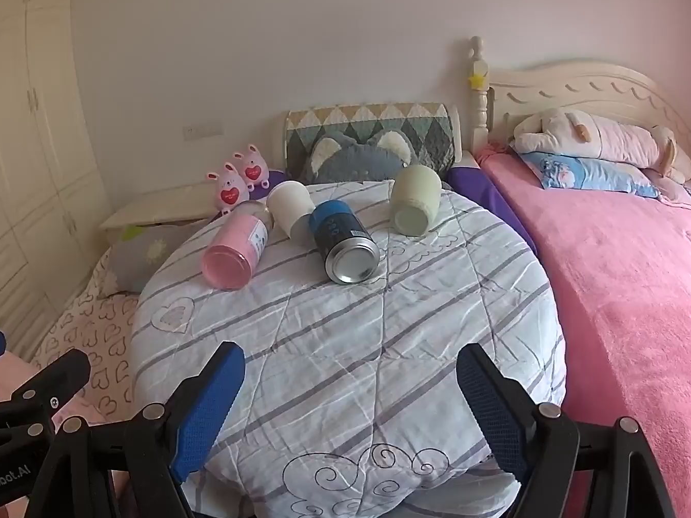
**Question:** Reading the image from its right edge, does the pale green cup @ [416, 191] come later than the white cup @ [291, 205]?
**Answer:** No

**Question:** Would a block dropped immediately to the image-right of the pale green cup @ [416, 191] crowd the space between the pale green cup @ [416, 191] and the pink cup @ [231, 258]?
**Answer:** No

